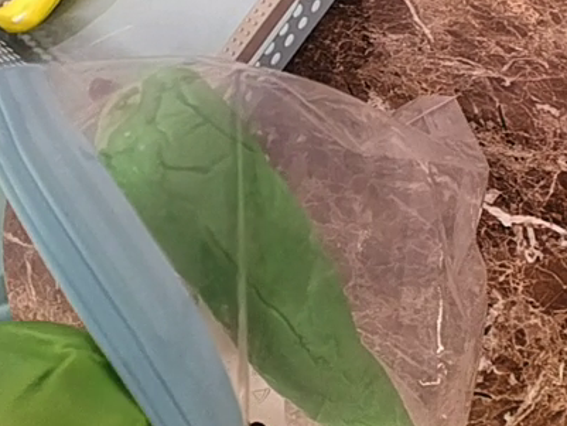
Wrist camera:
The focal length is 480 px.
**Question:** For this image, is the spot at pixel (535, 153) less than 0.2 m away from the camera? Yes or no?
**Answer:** No

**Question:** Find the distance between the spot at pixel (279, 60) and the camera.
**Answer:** 0.289 m

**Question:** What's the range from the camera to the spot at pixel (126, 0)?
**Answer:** 0.353 m

